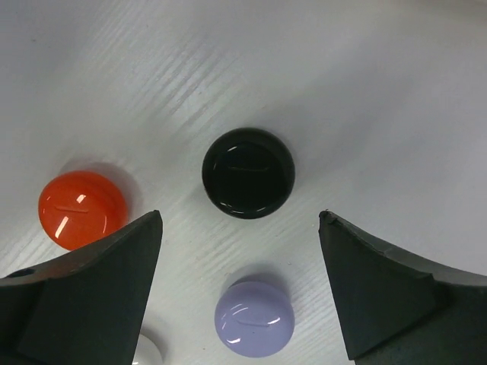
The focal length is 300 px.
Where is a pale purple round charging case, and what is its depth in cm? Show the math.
Position in the image: (254, 313)
Edge pixels: (214, 319), (294, 319)
Apparent size = 294 - 214 = 80 px
Real size: about 4.8 cm
Depth = focal length * real size / apparent size = 300 * 4.8 / 80 = 18.0 cm
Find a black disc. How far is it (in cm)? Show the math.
Position in the image: (247, 165)
Edge pixels: (202, 173), (294, 173)
Apparent size = 294 - 202 = 92 px
Real size: about 4.8 cm
Depth = focal length * real size / apparent size = 300 * 4.8 / 92 = 15.7 cm
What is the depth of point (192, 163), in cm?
17.0
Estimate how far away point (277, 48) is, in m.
0.151
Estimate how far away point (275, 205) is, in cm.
15.5
